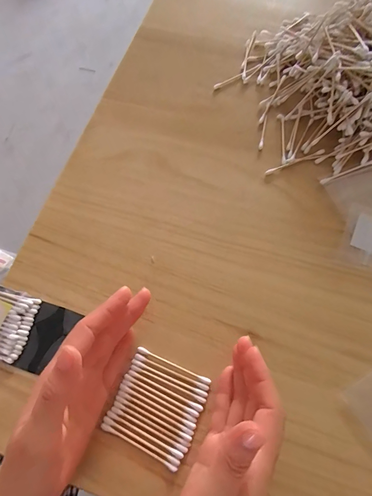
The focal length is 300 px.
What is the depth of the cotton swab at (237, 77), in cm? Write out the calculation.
Edges: (213, 90), (262, 63)
Real span: about 6.9 cm
Apparent span = sqrt((262 - 213)^2 + (90 - 63)^2) = 56 px
Depth = focal length * real span / apparent span = 300 * 6.9 / 56 = 37.0 cm
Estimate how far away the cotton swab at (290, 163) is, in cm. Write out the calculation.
Edges: (265, 172), (324, 151)
Real span: about 6.8 cm
Apparent span = sqrt((324 - 265)^2 + (172 - 151)^2) = 63 px
Depth = focal length * real span / apparent span = 300 * 6.8 / 63 = 32.4 cm
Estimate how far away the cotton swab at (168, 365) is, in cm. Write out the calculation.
Edges: (136, 349), (210, 384)
Real span: about 7.0 cm
Apparent span = sqrt((210 - 136)^2 + (384 - 349)^2) = 82 px
Depth = focal length * real span / apparent span = 300 * 7.0 / 82 = 25.6 cm
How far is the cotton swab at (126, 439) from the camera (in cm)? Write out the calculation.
Edges: (101, 424), (177, 470)
Real span: about 7.0 cm
Apparent span = sqrt((177 - 101)^2 + (470 - 424)^2) = 89 px
Depth = focal length * real span / apparent span = 300 * 7.0 / 89 = 23.6 cm
